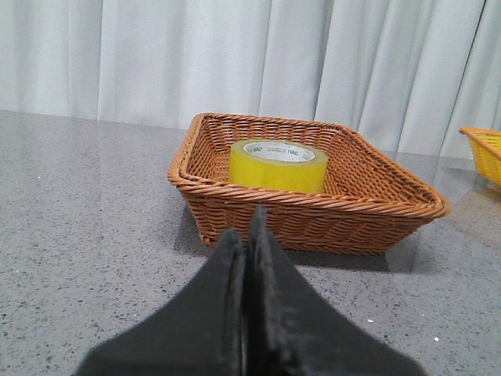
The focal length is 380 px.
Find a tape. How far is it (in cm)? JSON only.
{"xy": [264, 164], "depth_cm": 38.7}
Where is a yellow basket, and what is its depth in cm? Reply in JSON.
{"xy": [486, 164], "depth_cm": 61.1}
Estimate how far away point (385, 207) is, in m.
0.303
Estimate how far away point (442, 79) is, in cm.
77.6
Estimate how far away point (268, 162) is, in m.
0.390
